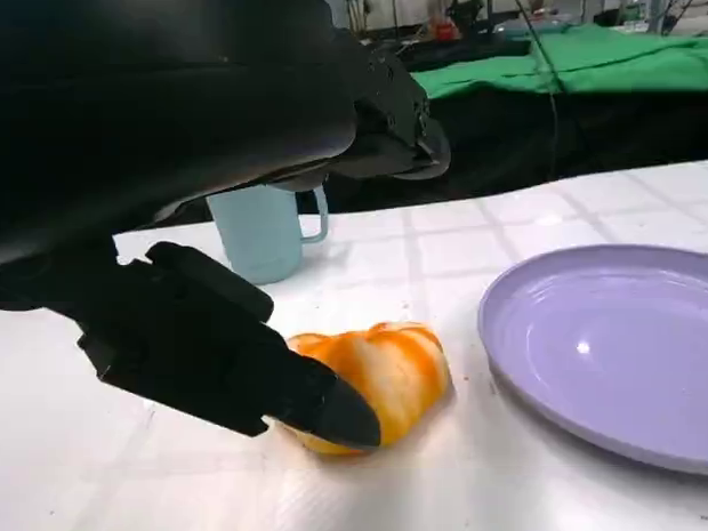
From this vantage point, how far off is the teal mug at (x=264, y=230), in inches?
15.3 in.
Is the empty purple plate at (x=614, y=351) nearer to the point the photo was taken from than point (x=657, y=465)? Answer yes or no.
No.
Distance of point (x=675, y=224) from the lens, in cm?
40.7 cm.
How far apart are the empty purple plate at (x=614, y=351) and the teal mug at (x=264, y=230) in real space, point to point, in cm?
27.7 cm.
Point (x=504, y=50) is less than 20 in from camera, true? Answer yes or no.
No.
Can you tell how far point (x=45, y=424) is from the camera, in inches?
11.5 in.
